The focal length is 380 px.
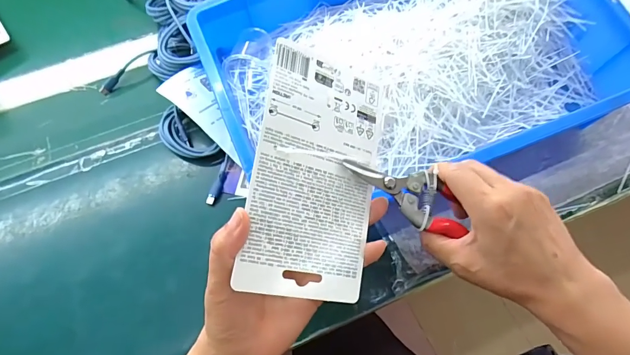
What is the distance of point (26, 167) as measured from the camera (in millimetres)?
450

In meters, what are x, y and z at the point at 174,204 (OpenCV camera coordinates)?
(-0.159, 0.031, 0.427)

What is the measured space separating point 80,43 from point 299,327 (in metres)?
0.527

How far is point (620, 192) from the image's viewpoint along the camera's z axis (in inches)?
15.96

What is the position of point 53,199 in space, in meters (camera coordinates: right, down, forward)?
(-0.299, 0.025, 0.431)

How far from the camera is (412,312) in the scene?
1042 millimetres

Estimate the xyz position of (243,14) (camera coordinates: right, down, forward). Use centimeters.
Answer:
(-8.6, -19.4, 44.9)

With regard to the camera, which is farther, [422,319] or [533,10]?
[422,319]

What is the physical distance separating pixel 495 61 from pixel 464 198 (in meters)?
0.218

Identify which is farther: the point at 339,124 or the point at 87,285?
the point at 87,285

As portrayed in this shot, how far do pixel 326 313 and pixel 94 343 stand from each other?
0.765 feet

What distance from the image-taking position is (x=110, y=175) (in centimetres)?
44.5

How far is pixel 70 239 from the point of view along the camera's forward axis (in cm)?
41.4

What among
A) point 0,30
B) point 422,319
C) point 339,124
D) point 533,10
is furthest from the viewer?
point 422,319

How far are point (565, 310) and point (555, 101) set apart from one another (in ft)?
0.905

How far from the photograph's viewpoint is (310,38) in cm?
46.4

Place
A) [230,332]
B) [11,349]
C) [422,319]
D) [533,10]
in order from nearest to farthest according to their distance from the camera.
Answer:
[230,332] < [11,349] < [533,10] < [422,319]

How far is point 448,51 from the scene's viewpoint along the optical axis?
0.413m

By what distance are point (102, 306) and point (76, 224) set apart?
9.9 centimetres

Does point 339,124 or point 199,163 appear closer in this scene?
point 339,124

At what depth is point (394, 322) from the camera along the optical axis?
1.081 metres

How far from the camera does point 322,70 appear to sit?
29.0 cm
